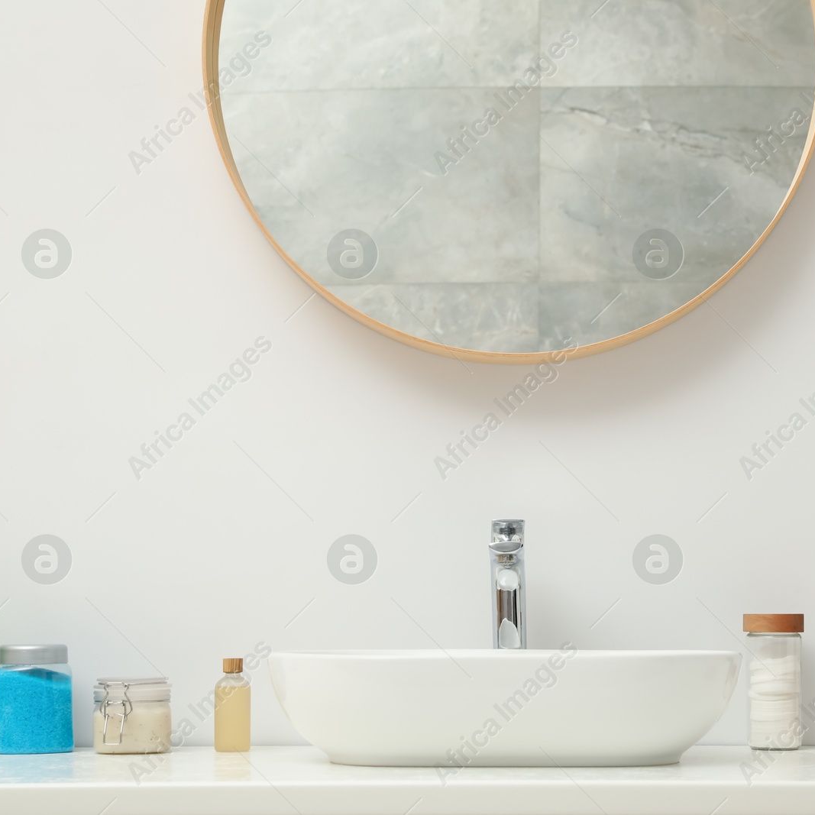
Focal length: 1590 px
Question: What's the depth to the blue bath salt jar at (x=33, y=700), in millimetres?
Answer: About 1663 mm from the camera.

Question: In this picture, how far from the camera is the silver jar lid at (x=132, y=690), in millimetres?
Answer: Around 1652 mm.

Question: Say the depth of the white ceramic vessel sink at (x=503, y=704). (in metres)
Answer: The depth is 1.49 m.

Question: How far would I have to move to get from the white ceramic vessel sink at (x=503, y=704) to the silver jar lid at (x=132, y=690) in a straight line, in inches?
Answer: Best guess: 17 in.

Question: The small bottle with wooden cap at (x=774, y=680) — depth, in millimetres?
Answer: Depth: 1668 mm.

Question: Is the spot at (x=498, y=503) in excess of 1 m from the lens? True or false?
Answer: True.

